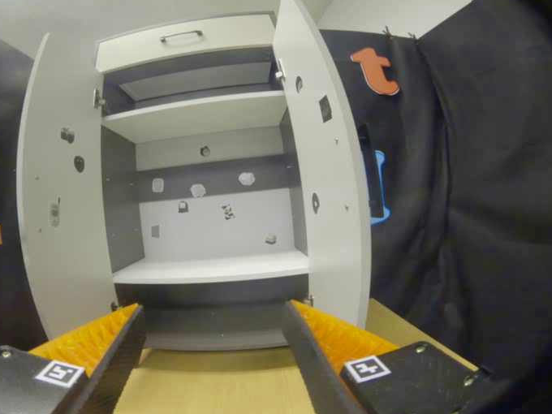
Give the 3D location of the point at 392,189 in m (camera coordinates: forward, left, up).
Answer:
(0.949, -0.460, 0.071)

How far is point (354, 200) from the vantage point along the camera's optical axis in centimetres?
30.8

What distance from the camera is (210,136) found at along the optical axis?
0.801m

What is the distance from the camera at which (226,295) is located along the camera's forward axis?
0.835 metres

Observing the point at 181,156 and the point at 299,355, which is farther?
the point at 181,156

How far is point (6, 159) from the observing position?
0.524 m

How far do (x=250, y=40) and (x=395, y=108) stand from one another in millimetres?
684

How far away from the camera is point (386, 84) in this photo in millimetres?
931

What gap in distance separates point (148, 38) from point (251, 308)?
3.267 ft

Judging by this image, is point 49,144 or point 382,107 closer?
point 49,144

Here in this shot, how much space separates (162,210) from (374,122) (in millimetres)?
870

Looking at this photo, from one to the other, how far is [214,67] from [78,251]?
61.6cm

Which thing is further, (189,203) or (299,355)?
(189,203)

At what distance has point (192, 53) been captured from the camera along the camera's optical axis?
1.670 ft

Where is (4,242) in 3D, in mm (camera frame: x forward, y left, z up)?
(488, 853, -146)

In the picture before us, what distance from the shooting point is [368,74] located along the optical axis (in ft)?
3.047

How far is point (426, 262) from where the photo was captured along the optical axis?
0.964 meters

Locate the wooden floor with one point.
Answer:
(210, 405)
